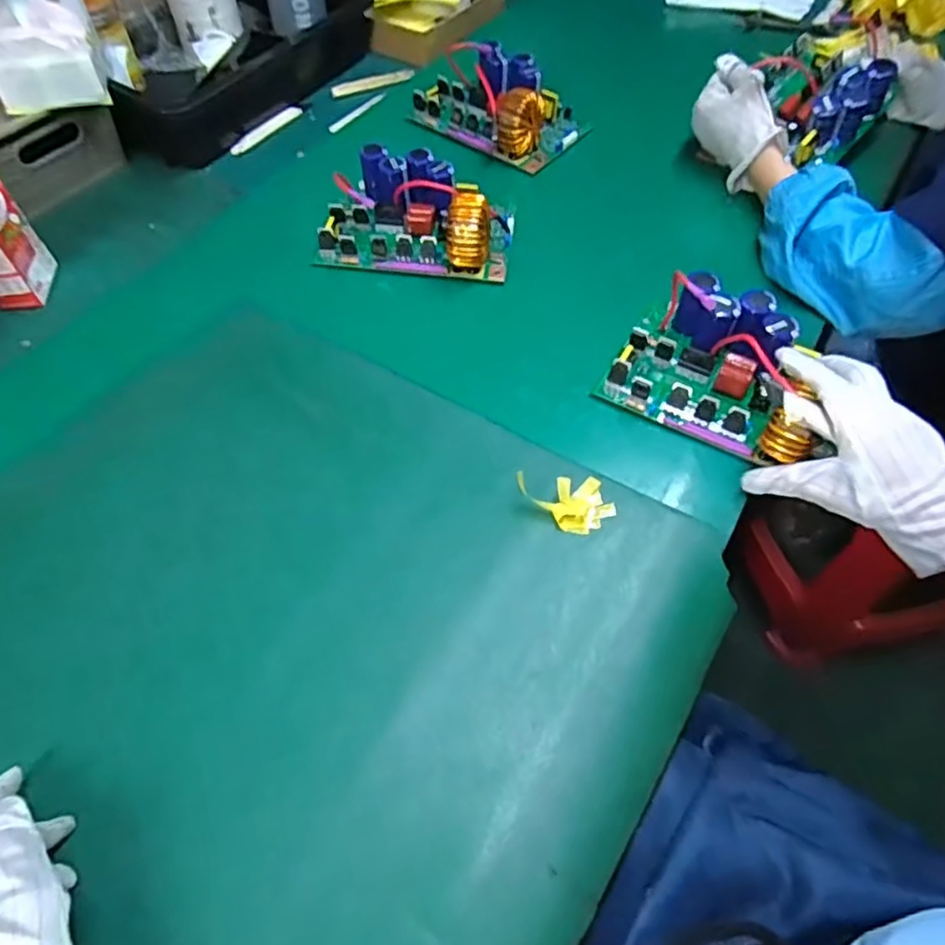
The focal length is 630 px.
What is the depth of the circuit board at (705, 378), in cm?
52.0
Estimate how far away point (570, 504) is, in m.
0.47
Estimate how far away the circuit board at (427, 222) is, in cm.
63.5
